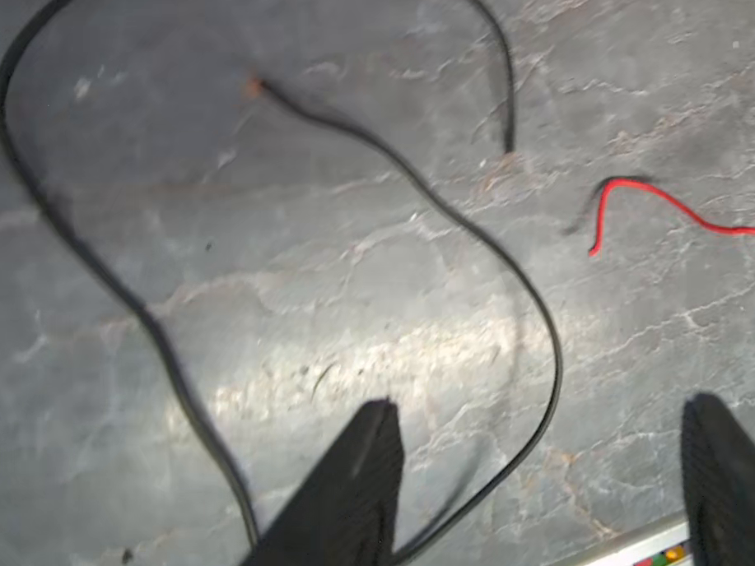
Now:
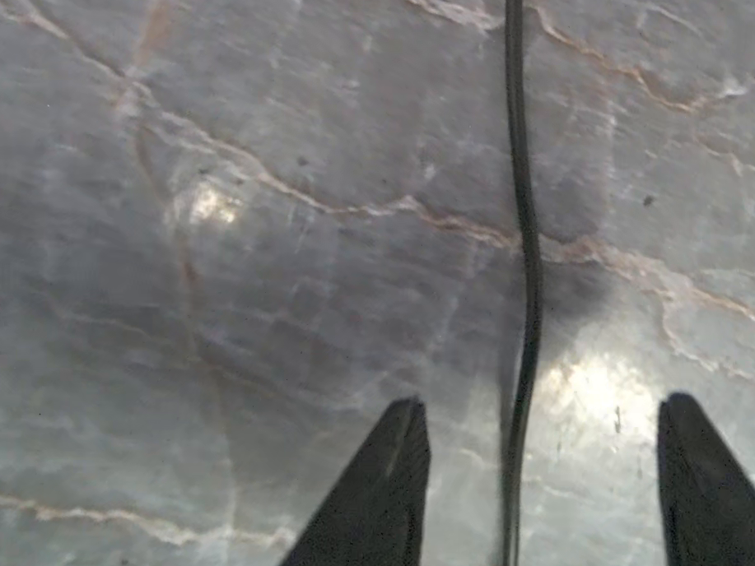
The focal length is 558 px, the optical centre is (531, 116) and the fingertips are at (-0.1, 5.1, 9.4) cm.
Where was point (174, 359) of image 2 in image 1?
out of view
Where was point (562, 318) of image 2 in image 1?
[192, 339]
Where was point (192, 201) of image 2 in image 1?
out of view
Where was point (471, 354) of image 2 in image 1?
[145, 394]
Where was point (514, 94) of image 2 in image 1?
[74, 244]
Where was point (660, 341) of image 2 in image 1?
[268, 314]
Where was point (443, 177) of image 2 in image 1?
[57, 312]
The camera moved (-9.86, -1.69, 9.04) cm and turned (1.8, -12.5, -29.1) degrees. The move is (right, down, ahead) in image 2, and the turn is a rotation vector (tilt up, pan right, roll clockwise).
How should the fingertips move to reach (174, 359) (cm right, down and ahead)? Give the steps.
Match in image 1: out of view, so can't triangulate
Depth ≈ 10.2 cm
Right of the camera ≈ -6.5 cm
Down from the camera ≈ 4.2 cm
From the fingertips = (right, down, depth) - fingertips = (-6.5, 4.2, 10.2) - (-0.1, 5.1, 9.4) = (-6.4, -0.9, 0.8) cm
Is that point where the fingertips would close? no
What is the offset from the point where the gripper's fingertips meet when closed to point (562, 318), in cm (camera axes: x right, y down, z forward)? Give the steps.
Match in image 1: (192, 339)
Lens distortion: small
Without the rotation = (192, 339) rotated by (-1.8, 12.5, 29.1) degrees = (275, 187)
Disparity in x = 275 - 562 = -287 px
Pixels from centre = 275 - 531 = -256 px
Depth = (focal length * move right - pixels from centre * move ahead) / disparity = (558 * (-9.86) - (-256) * 9.04) / (-287) = (-5501.88 - (-2314.24)) / (-287) = -3187.64 / (-287) = 11.1 cm
Right of the camera ≈ 0.6 cm
Down from the camera ≈ 3.8 cm
From the fingertips = (right, down, depth) - fingertips = (0.6, 3.8, 11.1) - (-0.1, 5.1, 9.4) = (0.7, -1.3, 1.7) cm
Is that point where the fingertips would close? no
